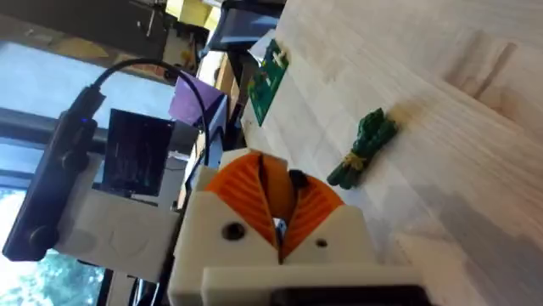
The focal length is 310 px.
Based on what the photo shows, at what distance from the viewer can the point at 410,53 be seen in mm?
327

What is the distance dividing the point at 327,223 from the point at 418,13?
0.922ft

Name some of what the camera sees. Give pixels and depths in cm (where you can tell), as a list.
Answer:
- green vegetable (363, 150): 33.9 cm
- bright window (25, 76)

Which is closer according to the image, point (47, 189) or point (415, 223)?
point (47, 189)

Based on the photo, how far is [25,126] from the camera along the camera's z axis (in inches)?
129.83

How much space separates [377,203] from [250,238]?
221mm

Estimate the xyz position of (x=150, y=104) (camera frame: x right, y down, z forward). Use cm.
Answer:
(-135.1, -48.3, 337.3)

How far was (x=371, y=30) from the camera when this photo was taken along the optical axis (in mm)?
399

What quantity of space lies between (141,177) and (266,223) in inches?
87.87

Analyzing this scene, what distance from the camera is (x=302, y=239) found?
0.145 metres

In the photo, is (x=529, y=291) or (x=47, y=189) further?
(x=47, y=189)

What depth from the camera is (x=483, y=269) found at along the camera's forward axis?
21.7 cm

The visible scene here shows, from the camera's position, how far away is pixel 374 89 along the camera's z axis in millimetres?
367

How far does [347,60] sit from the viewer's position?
17.14 inches

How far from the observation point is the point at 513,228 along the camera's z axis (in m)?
0.205

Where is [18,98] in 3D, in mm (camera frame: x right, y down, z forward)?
(-2602, -511, 3141)

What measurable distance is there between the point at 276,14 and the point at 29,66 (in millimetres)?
2981

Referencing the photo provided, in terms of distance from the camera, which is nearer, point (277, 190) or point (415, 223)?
point (277, 190)
